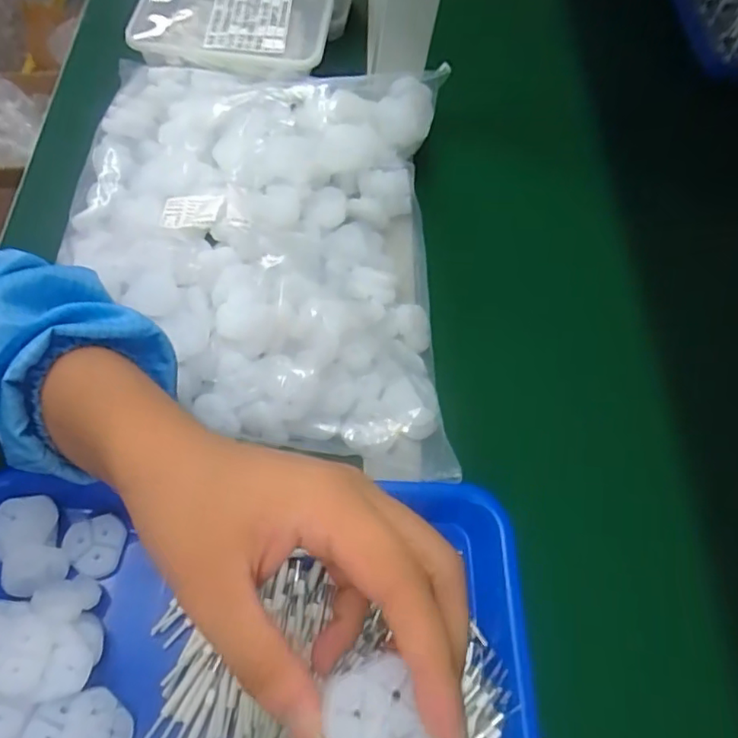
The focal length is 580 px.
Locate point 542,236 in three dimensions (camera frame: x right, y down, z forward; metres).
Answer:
(0.251, -0.197, 0.906)

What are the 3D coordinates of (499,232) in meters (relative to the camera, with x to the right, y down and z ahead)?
(0.197, -0.213, 0.941)

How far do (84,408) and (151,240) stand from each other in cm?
16.4

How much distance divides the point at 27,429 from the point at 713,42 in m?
0.74

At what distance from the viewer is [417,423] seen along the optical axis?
0.40m

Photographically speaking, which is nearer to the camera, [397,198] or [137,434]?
[137,434]

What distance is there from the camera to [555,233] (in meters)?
0.90

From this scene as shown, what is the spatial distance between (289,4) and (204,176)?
0.720 feet

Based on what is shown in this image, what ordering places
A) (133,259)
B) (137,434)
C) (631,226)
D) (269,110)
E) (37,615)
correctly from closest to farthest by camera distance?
(137,434) < (37,615) < (133,259) < (269,110) < (631,226)

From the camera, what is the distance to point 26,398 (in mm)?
271

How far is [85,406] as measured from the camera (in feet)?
0.85

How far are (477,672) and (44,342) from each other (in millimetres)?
286

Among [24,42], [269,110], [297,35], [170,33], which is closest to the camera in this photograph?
[269,110]

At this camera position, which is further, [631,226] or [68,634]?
[631,226]

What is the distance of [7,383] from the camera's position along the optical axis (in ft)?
0.84

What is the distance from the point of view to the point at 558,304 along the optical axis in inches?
37.14

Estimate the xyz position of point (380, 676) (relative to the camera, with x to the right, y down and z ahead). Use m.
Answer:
(0.003, 0.102, 0.194)

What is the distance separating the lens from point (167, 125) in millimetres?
460

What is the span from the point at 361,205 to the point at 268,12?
0.21 m

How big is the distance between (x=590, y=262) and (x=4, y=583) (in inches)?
32.60

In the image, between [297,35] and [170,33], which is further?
[297,35]

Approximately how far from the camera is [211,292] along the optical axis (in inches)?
15.77

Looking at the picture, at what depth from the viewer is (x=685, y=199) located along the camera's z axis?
0.78 m
